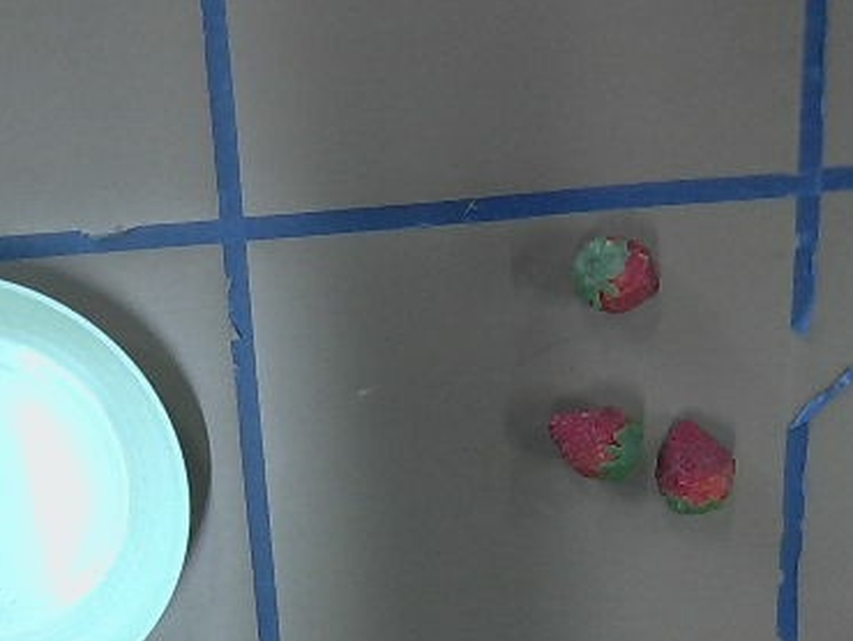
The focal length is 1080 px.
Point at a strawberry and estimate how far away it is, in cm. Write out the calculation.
Location: (598, 441)
Edges: (554, 442), (642, 442)
Apparent span = 642 - 554 = 88 px
Actual span ≈ 3.6 cm
Depth = focal length × actual span / apparent span = 1080 × 3.6 / 88 = 44.2 cm
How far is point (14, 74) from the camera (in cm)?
43.6
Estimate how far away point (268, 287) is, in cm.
45.7
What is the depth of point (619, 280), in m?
0.425
